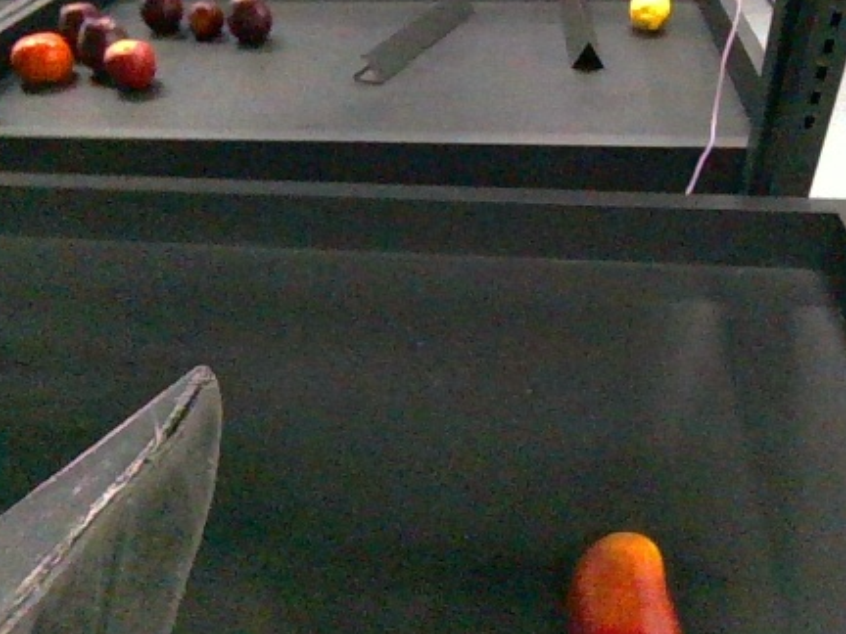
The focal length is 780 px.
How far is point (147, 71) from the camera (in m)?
1.194
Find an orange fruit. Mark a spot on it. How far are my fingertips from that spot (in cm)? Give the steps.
Where the fingertips would meet: at (538, 401), depth ≈ 10.0 cm
Orange fruit: at (42, 59), depth ≈ 121.7 cm
Ahead = object depth − fingertip depth = 121.7 − 10.0 = 111.7 cm
Right of the fingertips ≈ -69.1 cm
Down from the fingertips ≈ -28.5 cm
Total distance = √(ahead² + right² + down²) = √(111.7² + (-69.1)² + (-28.5)²) = 134.4 cm
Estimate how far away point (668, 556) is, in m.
0.522
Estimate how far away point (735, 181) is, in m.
0.860
